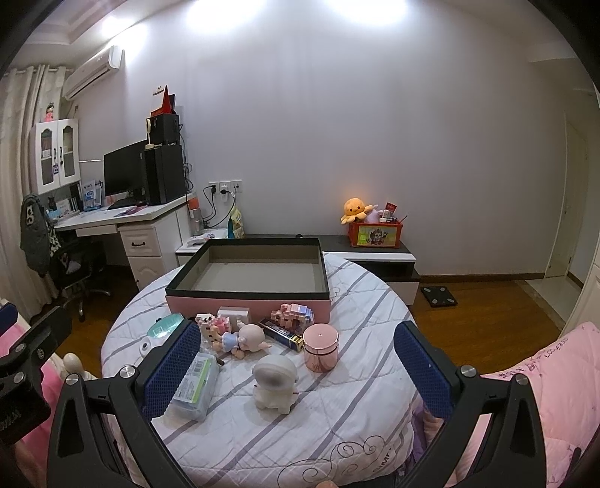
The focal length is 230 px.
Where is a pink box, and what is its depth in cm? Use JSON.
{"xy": [259, 275], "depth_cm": 50.4}
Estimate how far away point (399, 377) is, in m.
0.25
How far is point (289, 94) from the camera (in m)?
1.24
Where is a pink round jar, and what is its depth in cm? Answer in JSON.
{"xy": [321, 339], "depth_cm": 27.0}
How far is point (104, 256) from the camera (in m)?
1.47
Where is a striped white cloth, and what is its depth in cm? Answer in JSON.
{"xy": [347, 429], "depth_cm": 19.5}
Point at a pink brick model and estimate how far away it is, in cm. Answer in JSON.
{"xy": [294, 317], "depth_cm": 32.7}
